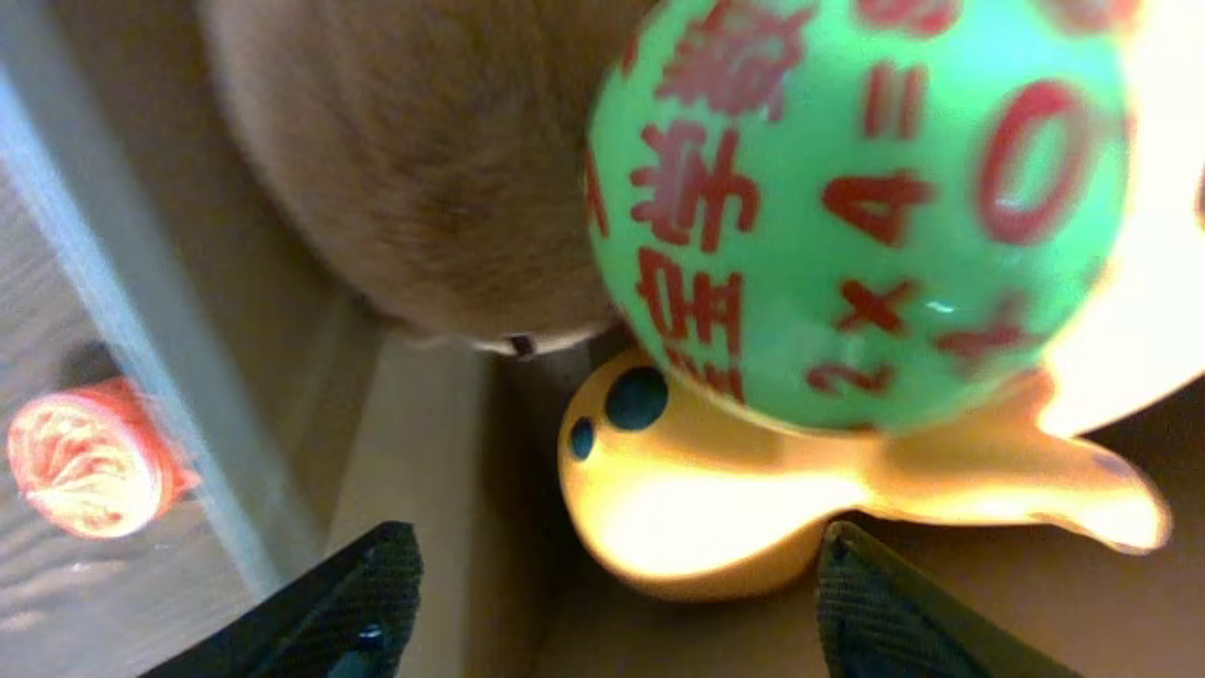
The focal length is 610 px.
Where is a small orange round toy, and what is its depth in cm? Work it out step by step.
Pixel: (85, 462)
Endpoints: (46, 396), (139, 528)
Apparent span = sqrt((139 - 46)^2 + (528 - 396)^2) = 161 px
Real span ≈ 5.2 cm
Distance from the camera = focal length * real span / apparent span = 610 * 5.2 / 161 = 19.7 cm
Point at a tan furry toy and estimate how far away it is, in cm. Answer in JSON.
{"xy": [417, 170], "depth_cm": 8.7}
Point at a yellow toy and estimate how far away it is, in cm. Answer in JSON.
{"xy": [791, 509], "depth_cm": 10.6}
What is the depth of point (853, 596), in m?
0.077
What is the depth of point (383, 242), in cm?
9.3
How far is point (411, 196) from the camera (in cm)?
8.9
